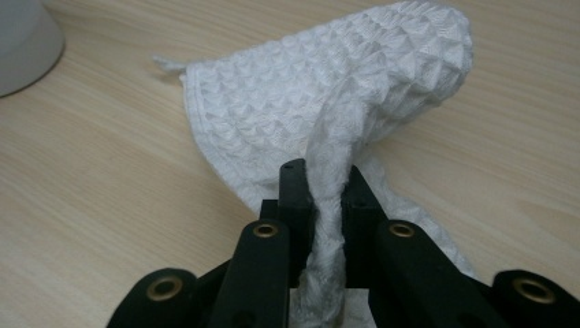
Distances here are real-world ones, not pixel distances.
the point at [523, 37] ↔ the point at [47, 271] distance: 0.33 m.
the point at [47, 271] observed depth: 0.14 m.
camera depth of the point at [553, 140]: 0.18 m.
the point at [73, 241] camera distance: 0.15 m.
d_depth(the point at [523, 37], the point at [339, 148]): 0.13 m.
